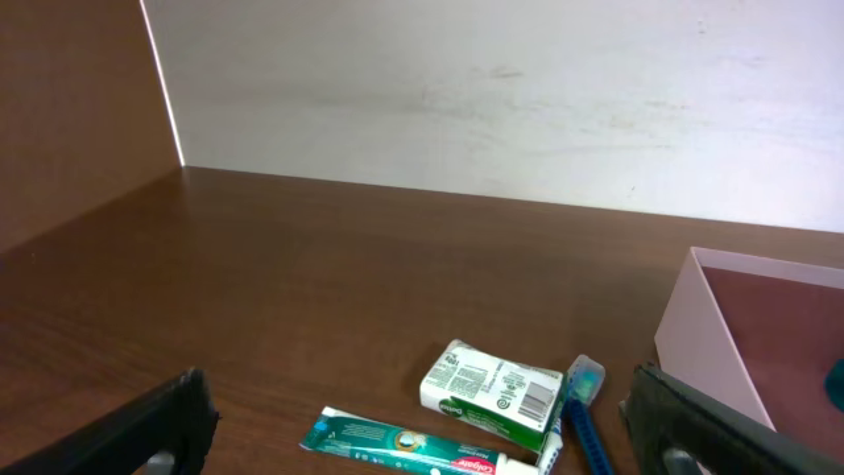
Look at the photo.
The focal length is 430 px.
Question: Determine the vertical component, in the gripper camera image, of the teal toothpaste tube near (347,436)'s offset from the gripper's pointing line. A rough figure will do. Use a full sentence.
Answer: Viewed through the wrist-mounted camera, the teal toothpaste tube near (347,436) is displaced vertically from the gripper's boresight by 157 millimeters down.

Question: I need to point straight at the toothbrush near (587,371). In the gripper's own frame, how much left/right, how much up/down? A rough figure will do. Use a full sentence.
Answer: Aligning the claw with the toothbrush near (587,371) in the tool frame takes 121 millimeters right and 153 millimeters down.

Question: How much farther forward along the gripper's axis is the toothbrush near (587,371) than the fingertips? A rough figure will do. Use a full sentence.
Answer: The fingertips would come level with the toothbrush near (587,371) after a forward move of 168 millimeters.

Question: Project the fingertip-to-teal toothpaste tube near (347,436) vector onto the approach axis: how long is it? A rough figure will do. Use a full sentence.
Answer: The axial distance from the jaws to the teal toothpaste tube near (347,436) is 115 millimeters.

